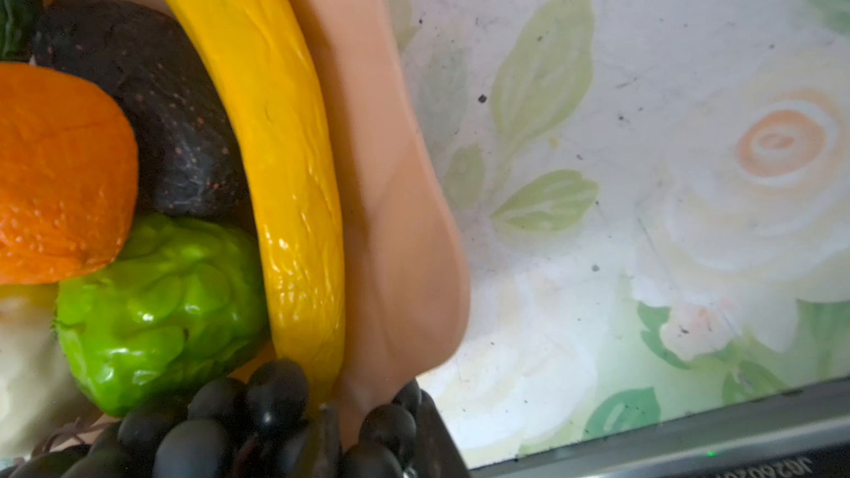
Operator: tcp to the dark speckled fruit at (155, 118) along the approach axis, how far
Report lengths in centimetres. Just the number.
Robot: 4.9
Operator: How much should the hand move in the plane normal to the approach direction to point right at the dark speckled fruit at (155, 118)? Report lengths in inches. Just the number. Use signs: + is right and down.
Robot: [-2.5, -2.4]
